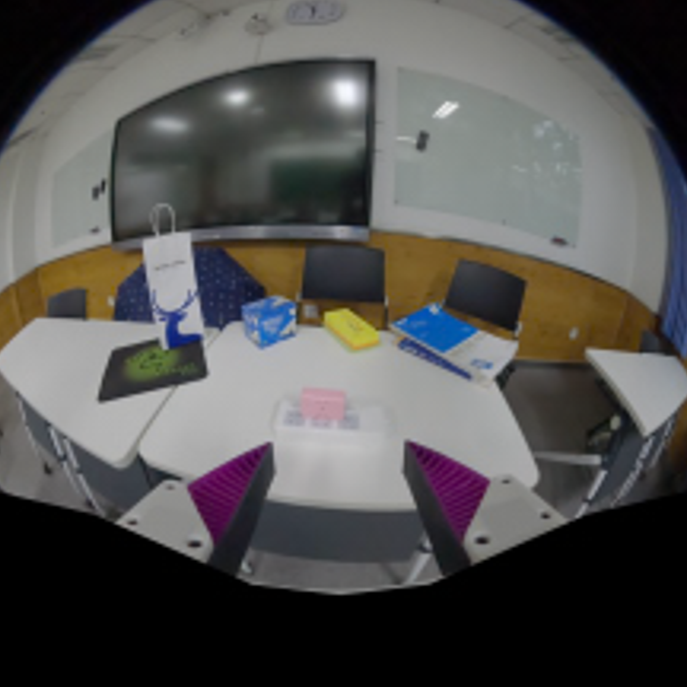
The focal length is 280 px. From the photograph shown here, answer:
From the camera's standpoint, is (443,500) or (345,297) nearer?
(443,500)

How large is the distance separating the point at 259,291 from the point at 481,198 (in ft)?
4.87

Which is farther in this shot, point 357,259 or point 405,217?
point 405,217

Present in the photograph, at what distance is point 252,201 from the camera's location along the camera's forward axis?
1.39m

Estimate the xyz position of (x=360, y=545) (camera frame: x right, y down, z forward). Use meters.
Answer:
(0.045, 0.504, 0.557)

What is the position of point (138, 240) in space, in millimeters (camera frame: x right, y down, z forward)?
(-1441, -727, 1446)

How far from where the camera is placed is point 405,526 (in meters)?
0.53

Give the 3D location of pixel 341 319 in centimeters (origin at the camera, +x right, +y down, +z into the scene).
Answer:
(-0.4, -6.4, 74.1)

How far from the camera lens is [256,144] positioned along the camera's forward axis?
1190 millimetres

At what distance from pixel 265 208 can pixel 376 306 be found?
3.098 feet

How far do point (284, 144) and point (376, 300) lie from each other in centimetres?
102.2

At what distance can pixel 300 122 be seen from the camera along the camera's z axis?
1129 millimetres

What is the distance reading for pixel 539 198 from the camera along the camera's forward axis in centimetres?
134.1

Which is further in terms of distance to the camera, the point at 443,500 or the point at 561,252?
the point at 561,252

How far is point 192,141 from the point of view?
1132mm

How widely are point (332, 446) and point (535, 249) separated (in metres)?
1.99

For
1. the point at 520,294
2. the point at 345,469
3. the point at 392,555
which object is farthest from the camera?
the point at 520,294

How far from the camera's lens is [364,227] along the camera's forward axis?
1.46 metres

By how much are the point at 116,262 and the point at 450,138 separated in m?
2.57

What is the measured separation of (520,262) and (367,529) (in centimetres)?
188.3

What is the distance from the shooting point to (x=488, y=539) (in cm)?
6.2

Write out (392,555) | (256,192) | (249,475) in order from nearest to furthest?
(249,475) → (392,555) → (256,192)

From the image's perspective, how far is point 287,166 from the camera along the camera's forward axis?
1278 mm
